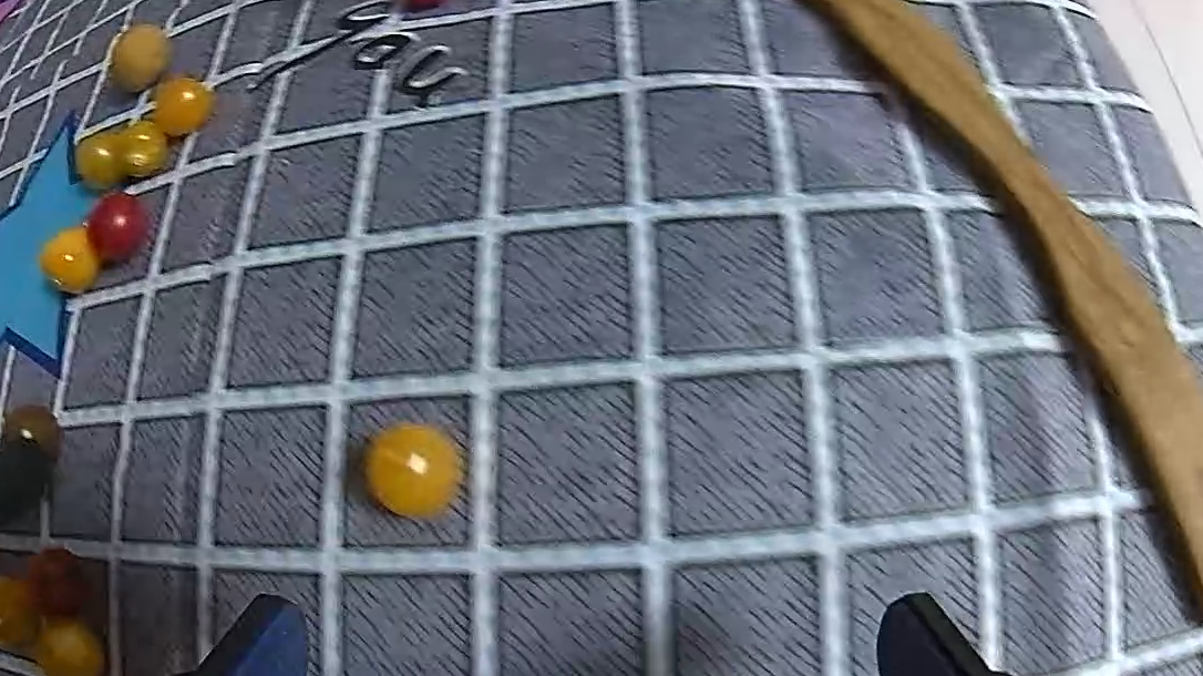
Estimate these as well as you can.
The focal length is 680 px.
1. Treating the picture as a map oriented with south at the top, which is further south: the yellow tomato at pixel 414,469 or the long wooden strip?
the long wooden strip
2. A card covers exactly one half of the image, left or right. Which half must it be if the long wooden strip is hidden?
right
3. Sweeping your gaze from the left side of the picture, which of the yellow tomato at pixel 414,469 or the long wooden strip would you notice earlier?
the yellow tomato
